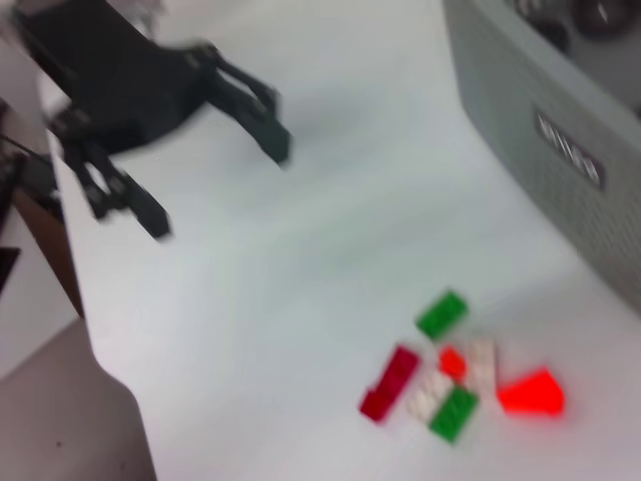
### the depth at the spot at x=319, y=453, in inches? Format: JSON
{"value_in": 14.3}

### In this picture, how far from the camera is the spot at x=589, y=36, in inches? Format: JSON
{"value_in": 17.7}

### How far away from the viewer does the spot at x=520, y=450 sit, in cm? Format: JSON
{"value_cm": 33.0}

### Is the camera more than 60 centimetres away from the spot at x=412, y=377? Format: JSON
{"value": false}

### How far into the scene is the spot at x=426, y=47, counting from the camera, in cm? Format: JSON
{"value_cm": 50.3}

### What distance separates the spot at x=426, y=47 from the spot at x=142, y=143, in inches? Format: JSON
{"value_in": 11.6}

